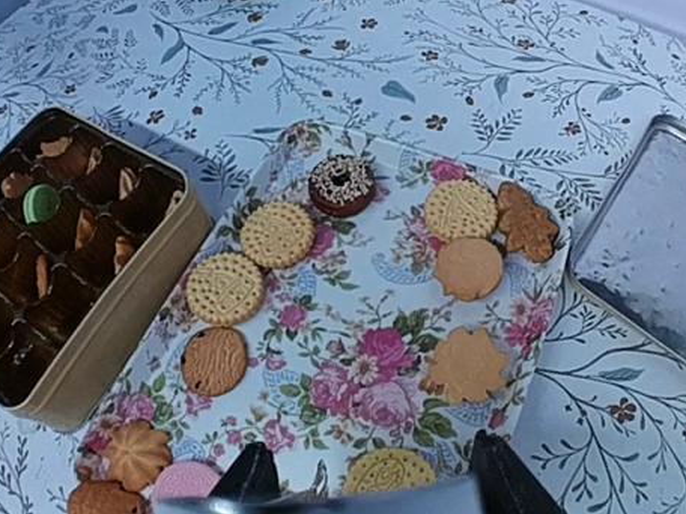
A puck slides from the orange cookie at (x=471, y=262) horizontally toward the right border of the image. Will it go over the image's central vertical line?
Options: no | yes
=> no
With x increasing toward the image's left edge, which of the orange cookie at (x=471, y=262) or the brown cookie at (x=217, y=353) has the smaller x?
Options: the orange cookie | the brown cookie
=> the orange cookie
